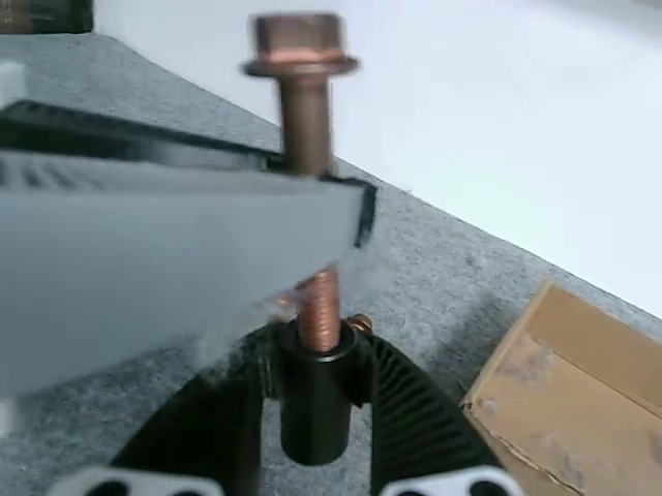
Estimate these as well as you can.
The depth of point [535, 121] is 44.0 cm.
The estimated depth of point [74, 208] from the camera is 4.1 cm.
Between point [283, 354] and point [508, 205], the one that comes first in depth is point [283, 354].
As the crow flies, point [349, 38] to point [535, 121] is 21.3 cm.
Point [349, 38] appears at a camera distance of 50.1 cm.
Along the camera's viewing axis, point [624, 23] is 37.9 cm out.
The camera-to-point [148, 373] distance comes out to 23.8 cm.
